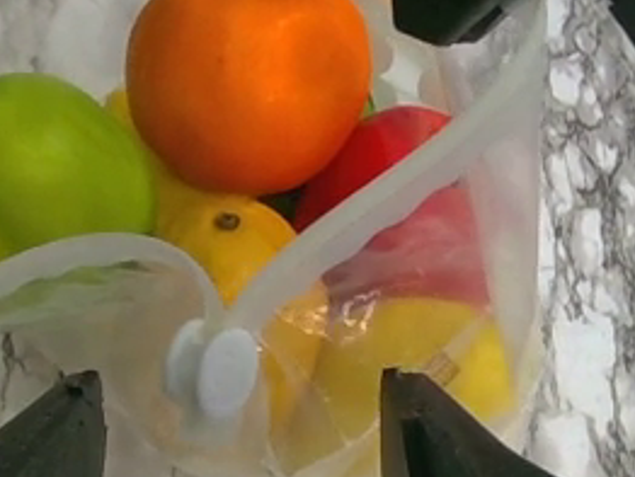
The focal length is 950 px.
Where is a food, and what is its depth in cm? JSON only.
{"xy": [241, 85], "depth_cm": 25.9}
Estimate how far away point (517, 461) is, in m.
0.103
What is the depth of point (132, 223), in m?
0.258
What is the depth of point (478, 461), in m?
0.102
